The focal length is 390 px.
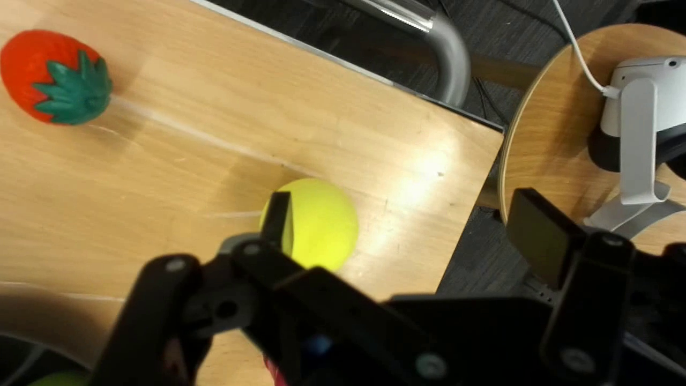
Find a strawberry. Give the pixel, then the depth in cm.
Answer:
(51, 78), 17.6 cm

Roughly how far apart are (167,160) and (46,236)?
8.3 cm

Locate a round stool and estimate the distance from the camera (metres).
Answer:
(527, 140), 0.405 metres

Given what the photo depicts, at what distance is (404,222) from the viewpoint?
28.7cm

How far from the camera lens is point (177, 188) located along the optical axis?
0.810ft

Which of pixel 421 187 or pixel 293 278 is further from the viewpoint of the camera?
pixel 421 187

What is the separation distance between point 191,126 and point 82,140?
2.38 inches

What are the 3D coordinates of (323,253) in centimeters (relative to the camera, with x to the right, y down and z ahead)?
(-1.1, 3.2, 21.7)

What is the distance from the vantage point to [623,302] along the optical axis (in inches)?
3.37

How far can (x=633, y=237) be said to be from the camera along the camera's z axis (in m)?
0.469

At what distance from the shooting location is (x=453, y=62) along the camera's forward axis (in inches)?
10.57

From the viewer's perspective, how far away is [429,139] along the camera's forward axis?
277 millimetres

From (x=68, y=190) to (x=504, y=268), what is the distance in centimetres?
142.8

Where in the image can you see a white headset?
[638, 128]

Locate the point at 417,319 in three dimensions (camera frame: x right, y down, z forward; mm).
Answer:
(15, 25, 78)

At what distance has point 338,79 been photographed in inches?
10.04

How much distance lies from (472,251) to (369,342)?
4.577ft

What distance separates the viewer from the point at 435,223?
29.3cm

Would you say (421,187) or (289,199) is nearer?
(289,199)

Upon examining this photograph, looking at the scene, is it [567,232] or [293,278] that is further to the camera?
[567,232]
